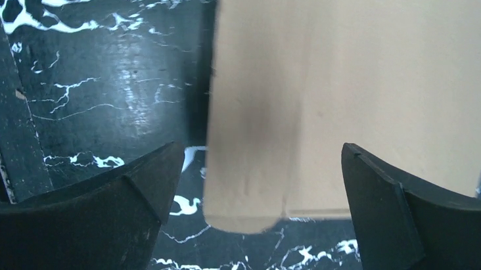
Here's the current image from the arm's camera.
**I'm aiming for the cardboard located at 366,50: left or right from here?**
right

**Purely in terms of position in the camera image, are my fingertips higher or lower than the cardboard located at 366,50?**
lower

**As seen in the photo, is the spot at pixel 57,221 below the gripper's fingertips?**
yes

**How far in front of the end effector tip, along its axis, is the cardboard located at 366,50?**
about 7.7 centimeters

